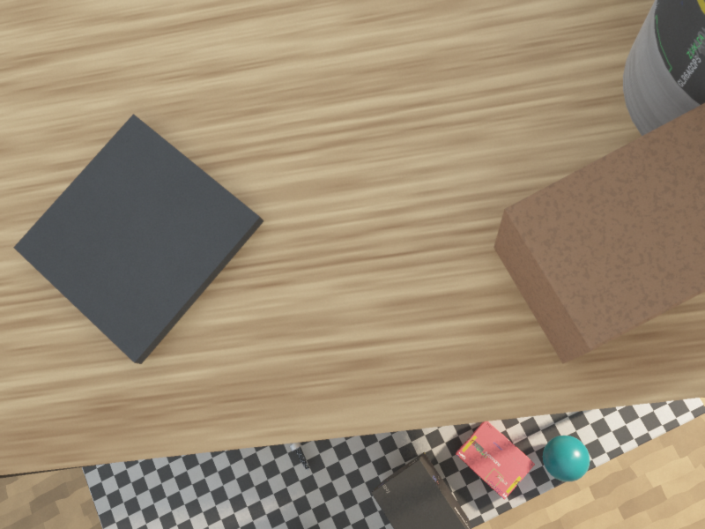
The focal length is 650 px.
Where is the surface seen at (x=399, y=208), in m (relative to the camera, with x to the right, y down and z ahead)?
(0.018, -0.022, 0.255)

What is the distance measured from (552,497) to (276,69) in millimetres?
1395

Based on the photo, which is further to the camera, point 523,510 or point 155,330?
point 523,510

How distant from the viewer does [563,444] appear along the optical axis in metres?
0.809

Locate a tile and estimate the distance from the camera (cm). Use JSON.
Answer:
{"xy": [137, 238], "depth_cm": 26.1}

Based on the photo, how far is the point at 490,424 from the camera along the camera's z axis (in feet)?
2.784

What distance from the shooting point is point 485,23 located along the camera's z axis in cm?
26.8

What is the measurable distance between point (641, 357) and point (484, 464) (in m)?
0.652

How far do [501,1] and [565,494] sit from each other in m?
1.386

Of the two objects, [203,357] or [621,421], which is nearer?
[203,357]

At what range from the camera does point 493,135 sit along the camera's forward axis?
256 millimetres

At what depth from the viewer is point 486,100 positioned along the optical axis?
260 mm

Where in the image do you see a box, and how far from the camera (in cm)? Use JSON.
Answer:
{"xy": [494, 458], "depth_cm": 83.8}

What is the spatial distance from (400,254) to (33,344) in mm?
152

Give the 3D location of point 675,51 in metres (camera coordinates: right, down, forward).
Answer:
(0.100, -0.066, 0.203)

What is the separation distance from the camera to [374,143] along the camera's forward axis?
0.862 ft

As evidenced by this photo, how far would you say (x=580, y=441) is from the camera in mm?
823

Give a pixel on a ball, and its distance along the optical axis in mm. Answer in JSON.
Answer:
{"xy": [566, 458], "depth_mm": 799}

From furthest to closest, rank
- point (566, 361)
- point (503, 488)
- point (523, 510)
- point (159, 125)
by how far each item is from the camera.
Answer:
point (523, 510) → point (503, 488) → point (159, 125) → point (566, 361)

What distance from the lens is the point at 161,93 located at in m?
0.282
